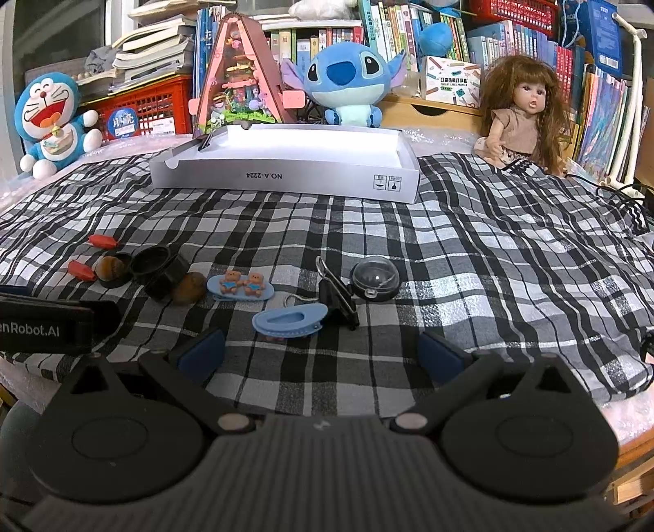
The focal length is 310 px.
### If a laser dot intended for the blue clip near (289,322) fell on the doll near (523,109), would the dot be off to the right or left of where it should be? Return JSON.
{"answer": "right"}

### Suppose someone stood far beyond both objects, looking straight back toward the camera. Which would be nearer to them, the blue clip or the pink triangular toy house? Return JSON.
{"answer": "the pink triangular toy house"}

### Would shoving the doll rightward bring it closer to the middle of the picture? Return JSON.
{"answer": "no"}

